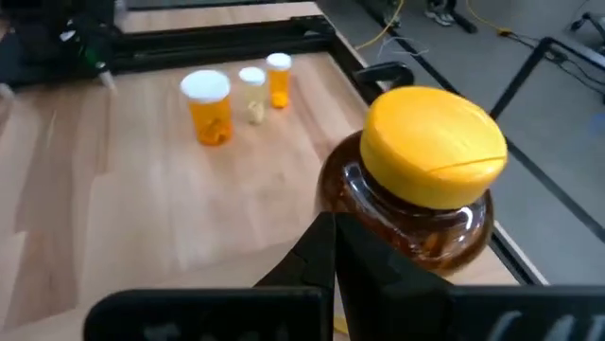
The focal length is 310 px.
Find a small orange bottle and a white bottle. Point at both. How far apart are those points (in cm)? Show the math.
Small orange bottle: pixel (204, 84), depth ≈ 29.2 cm
White bottle: pixel (252, 77), depth ≈ 31.6 cm
Difference across the image ≈ 4.4 cm
Depth difference = 31.6 − 29.2 = 2.4 cm
Distance = √(difference across the image² + depth difference²) = √(4.4² + 2.4²) = 5.0 cm
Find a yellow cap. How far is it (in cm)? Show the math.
Location: (410, 156)
Edges: (365, 126), (500, 171)
Size in pixels = √((500 − 365)² + (171 − 126)²) = 142 px
Real size ≈ 5.3 cm
Distance = focal length × real size ÷ size in pixels = 310 × 5.3 ÷ 142 = 11.6 cm
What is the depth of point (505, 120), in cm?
175.8
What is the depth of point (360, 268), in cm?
7.0
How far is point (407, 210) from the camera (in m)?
0.127
